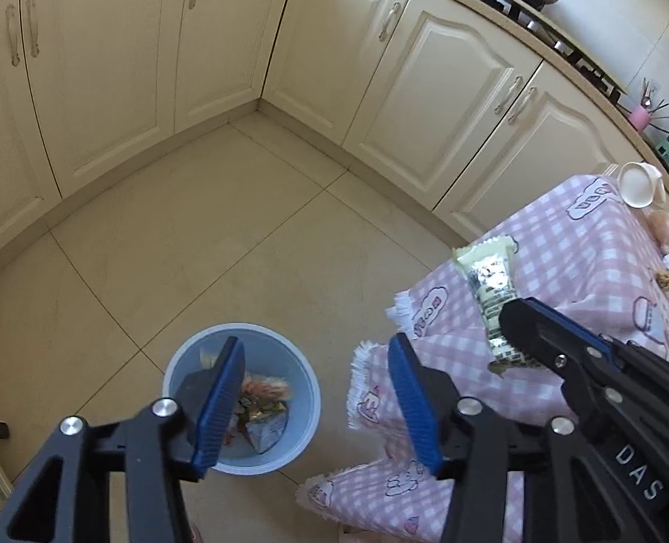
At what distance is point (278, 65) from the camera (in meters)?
1.077

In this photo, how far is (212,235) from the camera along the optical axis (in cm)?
90.5

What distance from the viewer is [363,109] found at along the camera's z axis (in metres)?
1.035

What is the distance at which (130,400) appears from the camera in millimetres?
606

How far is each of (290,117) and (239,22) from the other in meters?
0.472

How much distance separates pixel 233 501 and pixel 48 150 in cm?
93.8

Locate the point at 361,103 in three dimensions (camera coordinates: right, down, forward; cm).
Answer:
(9.9, -56.9, 102.3)

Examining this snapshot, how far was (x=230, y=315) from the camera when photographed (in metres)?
0.806

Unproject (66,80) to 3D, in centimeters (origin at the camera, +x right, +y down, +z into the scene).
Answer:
(-59.5, -42.5, 46.4)

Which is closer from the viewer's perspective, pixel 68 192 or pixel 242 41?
pixel 68 192

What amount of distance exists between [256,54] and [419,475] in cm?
128.2

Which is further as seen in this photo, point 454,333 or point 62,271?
point 62,271

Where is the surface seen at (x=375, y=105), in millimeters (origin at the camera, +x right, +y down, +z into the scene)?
(142, -553, 1003)

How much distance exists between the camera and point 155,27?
1.864 ft

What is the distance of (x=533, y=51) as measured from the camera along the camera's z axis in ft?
2.027

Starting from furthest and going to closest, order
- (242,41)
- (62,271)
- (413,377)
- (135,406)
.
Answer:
(242,41) → (62,271) → (135,406) → (413,377)

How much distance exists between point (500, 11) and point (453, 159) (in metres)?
0.523

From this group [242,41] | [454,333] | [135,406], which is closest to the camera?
[454,333]

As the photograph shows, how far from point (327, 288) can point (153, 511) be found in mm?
901

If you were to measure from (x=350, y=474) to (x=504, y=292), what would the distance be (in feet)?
1.601

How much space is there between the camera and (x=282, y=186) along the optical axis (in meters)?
1.095

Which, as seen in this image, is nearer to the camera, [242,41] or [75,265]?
[75,265]

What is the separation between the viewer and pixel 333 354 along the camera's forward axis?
33.27 inches
